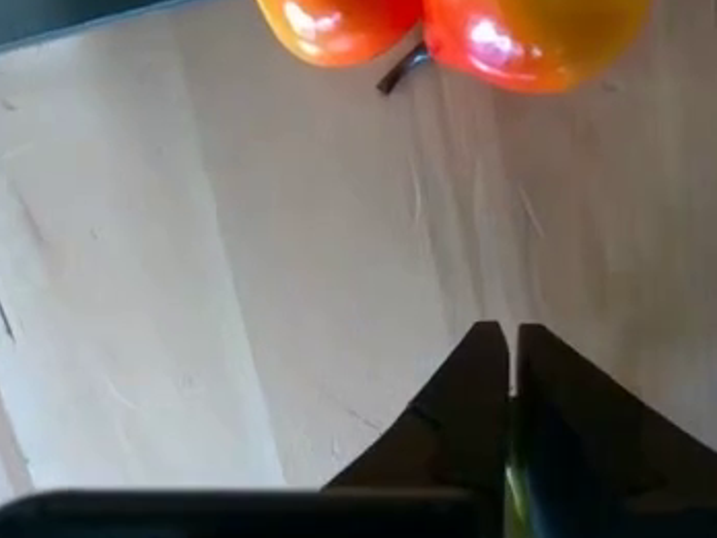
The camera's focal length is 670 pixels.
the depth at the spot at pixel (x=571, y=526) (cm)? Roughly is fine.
7 cm
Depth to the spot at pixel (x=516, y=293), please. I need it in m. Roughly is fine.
0.12 m
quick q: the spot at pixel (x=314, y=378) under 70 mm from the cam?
no
